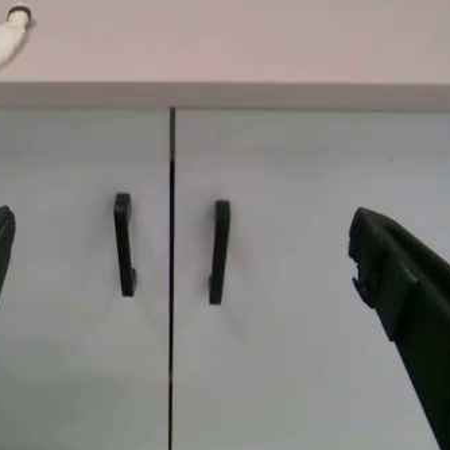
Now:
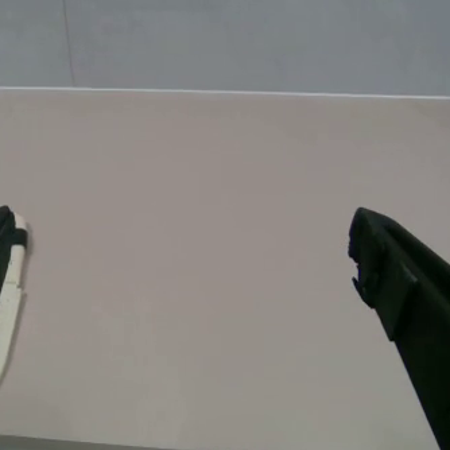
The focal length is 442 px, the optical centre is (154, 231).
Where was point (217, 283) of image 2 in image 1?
[219, 15]
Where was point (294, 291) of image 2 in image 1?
[297, 19]
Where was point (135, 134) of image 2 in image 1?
out of view
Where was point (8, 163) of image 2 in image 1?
out of view
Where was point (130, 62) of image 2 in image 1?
out of view
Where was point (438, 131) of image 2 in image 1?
out of view
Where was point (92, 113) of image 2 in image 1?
out of view
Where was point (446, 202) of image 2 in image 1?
out of view
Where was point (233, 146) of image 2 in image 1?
out of view
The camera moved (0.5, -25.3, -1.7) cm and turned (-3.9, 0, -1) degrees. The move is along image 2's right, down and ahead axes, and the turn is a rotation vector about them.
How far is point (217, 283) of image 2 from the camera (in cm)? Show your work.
In image 1: (219, 15)
Lens distortion: small
Without the rotation = (219, 15) rotated by (3.9, 0, 1) degrees = (226, -22)
Parallax in y = -22 - 283 = -305 px
Pixels from centre = -22 - 231 = -253 px
Depth = (focal length * move down - pixels from centre * move ahead) / parallax = (442 * (-25.3) - (-253) * (-1.7)) / (-305) = (-11182.6 - 430.1) / (-305) = -11612.7 / (-305) = 38.1 cm
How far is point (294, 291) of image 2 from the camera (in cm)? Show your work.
In image 1: (297, 19)
Lens distortion: small
Without the rotation = (297, 19) rotated by (3.9, 0, 1) degrees = (306, -17)
Parallax in y = -17 - 291 = -308 px
Pixels from centre = -17 - 231 = -248 px
Depth = (focal length * move down - pixels from centre * move ahead) / parallax = (442 * (-25.3) - (-248) * (-1.7)) / (-308) = (-11182.6 - 421.6) / (-308) = -11604.2 / (-308) = 37.7 cm
